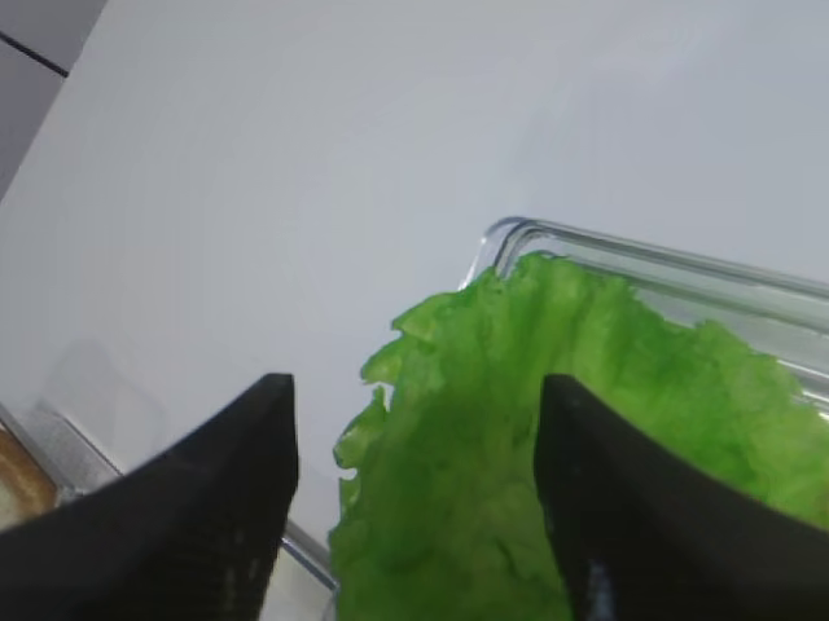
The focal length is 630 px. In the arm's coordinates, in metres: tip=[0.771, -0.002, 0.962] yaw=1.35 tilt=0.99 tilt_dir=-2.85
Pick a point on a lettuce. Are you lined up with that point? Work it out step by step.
Lettuce: at (438, 537)
Where the gripper would land if lowered straight down: (624, 490)
Error right in the image ≈ -0.022 m
Error up in the image ≈ -0.018 m
Image right, in the arm's axes = (cos(yaw), sin(yaw)) = (cos(1.35), sin(1.35)) = (0.219, 0.976)
Image up, in the arm's axes = (-sin(yaw), cos(yaw)) = (-0.976, 0.219)
Move = error right × image right + error up × image up = -0.022 × (0.219, 0.976) + (-0.018) × (-0.976, 0.219) = (0.013, -0.025) m
Goal = tip + move = (0.771, -0.002) + (0.013, -0.025) = (0.784, -0.027) m
Distance to move = √(0.013² + (-0.025)²) = 0.028 m
Lined up (within 0.02 m)? 0.028 ≥ 0.02, so no
